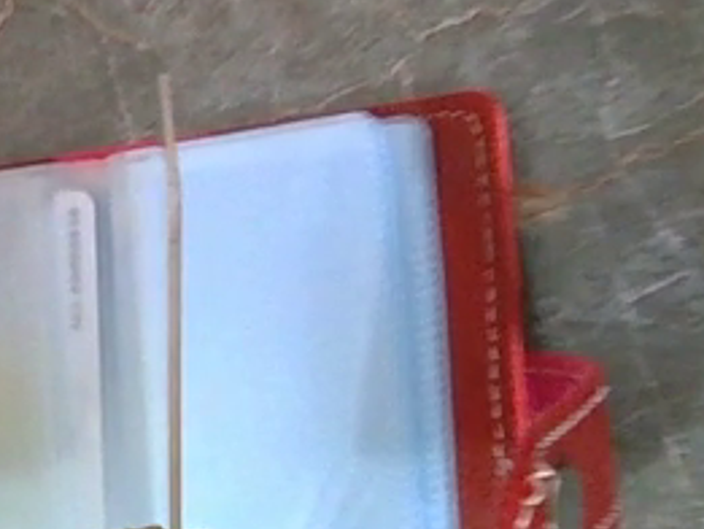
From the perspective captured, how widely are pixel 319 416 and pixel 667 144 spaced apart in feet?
0.230

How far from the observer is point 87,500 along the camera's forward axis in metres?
0.209

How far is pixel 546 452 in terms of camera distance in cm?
15.3

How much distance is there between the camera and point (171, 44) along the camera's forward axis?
0.207 meters

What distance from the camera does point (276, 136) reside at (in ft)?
0.600

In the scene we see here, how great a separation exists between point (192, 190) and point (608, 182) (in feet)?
0.238

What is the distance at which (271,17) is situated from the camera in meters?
0.194

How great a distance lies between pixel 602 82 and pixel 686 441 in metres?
0.053

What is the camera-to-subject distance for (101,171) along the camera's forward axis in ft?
0.665

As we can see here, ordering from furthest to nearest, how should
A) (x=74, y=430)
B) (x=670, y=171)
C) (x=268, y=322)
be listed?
(x=74, y=430)
(x=268, y=322)
(x=670, y=171)

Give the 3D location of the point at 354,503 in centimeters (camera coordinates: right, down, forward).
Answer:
(0.0, 3.9, 17.9)

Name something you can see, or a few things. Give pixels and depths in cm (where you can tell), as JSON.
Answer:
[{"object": "snap", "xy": [562, 457], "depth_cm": 15.6}, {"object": "card holder", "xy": [314, 336], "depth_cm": 18.1}, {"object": "thin credit card", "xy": [176, 363]}]

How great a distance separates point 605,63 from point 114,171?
9.3 cm

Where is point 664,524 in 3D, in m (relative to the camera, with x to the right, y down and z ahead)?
(0.044, 0.037, 0.163)

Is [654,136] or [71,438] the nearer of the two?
[654,136]

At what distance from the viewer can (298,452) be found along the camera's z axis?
0.604 ft

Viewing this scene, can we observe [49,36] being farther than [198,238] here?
Yes

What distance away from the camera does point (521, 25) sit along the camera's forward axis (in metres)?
0.170
